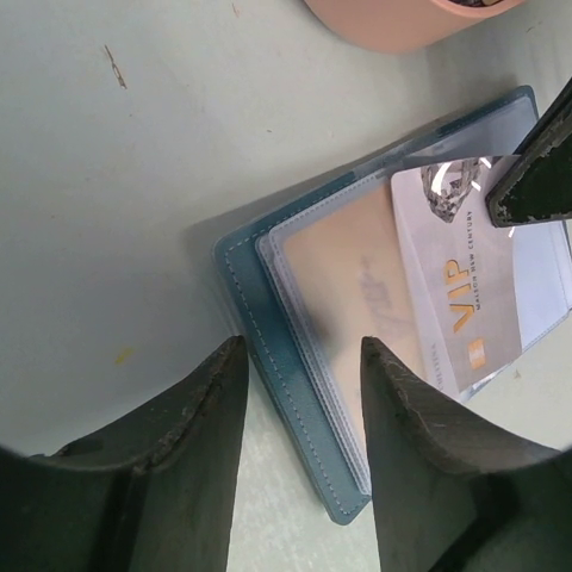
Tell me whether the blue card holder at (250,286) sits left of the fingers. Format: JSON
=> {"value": true}
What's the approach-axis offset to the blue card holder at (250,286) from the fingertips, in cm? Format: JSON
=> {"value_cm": 1.1}
